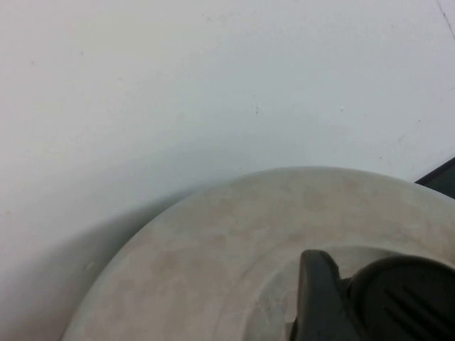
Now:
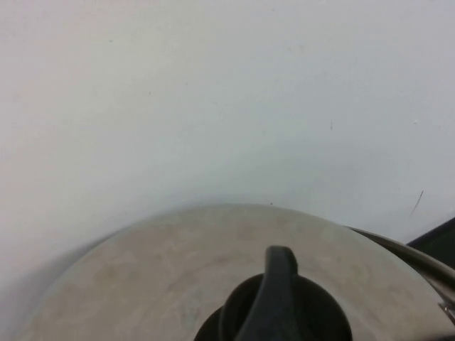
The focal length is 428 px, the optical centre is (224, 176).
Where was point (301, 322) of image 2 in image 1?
on the gripper
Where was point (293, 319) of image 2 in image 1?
on the gripper
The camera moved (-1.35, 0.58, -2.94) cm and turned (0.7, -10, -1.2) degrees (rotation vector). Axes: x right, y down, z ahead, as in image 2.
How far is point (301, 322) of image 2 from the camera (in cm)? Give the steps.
Match in image 1: it moves with the camera, so can't triangulate
Depth by eye ≈ 7.6 cm
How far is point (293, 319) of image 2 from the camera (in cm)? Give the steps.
Match in image 1: it moves with the camera, so can't triangulate
Depth by eye ≈ 7.7 cm
